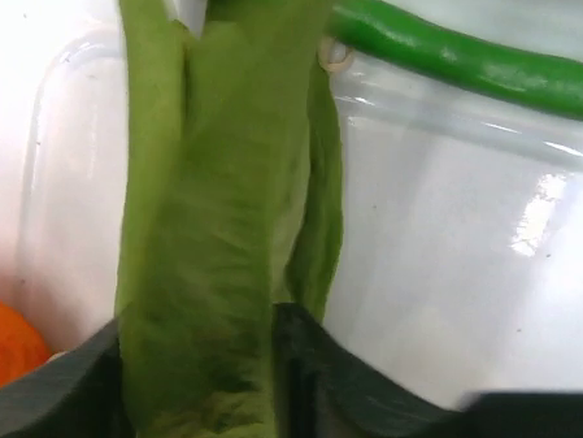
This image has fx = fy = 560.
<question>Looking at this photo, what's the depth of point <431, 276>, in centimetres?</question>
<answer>17.5 cm.</answer>
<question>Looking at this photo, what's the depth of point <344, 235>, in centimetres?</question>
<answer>17.6 cm.</answer>
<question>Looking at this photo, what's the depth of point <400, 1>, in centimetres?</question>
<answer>15.4 cm.</answer>
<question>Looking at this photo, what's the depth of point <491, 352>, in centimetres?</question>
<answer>17.8 cm.</answer>
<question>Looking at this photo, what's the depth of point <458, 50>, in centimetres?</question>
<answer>15.0 cm.</answer>
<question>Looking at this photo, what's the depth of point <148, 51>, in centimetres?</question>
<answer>12.5 cm.</answer>
